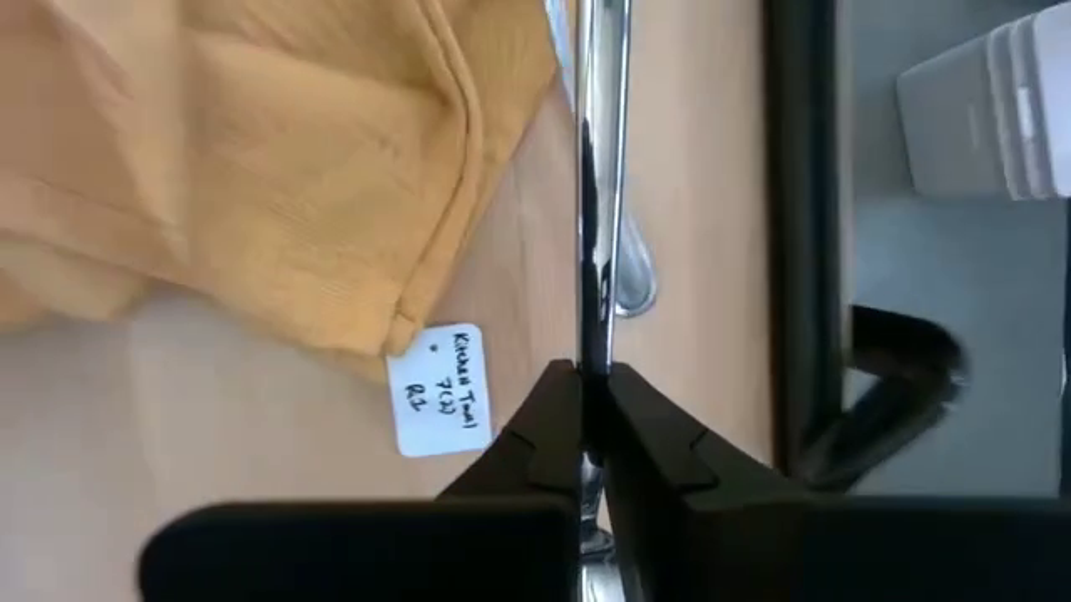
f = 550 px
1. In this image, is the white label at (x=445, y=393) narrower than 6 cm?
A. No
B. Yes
B. Yes
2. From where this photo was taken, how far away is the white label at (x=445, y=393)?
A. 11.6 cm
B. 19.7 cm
B. 19.7 cm
